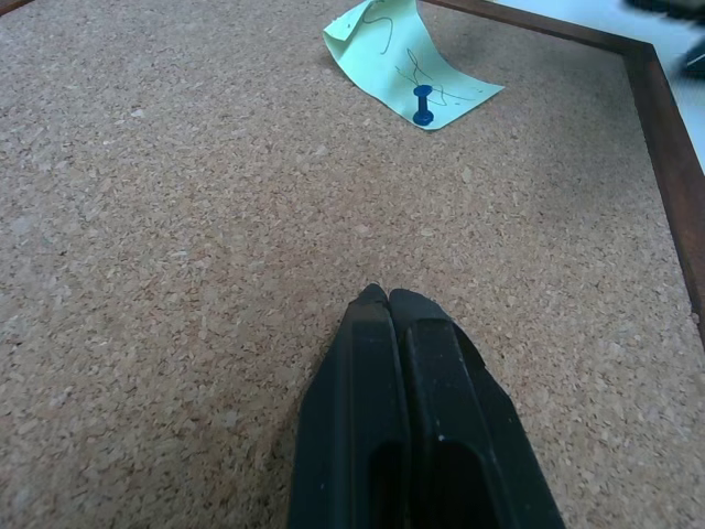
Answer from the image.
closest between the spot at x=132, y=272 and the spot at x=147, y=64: the spot at x=132, y=272
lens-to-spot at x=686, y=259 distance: 5.2 inches
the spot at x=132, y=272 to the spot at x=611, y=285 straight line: 5.0 inches
